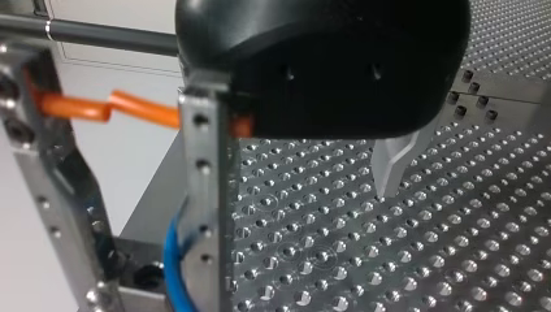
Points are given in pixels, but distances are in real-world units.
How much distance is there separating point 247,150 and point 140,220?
0.335 feet

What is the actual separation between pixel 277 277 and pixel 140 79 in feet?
5.586

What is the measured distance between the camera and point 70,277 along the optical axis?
0.075 metres

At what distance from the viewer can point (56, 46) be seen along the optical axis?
5.849 ft

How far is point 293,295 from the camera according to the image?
217mm

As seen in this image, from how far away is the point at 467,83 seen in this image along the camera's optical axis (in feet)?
1.463

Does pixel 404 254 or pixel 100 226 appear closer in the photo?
pixel 100 226

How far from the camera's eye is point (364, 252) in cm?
24.4

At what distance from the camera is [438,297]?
22.4cm

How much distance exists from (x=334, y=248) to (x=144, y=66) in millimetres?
1728

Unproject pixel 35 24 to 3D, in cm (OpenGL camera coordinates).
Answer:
(-33.7, 19.9, -54.4)

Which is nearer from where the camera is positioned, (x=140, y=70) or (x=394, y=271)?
(x=394, y=271)

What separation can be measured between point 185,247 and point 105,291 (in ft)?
0.077

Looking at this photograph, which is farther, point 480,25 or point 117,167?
point 117,167

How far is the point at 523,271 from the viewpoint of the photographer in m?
0.244

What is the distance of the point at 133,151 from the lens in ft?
4.600

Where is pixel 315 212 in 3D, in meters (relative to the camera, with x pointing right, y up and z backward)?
(0.024, -0.030, -0.267)
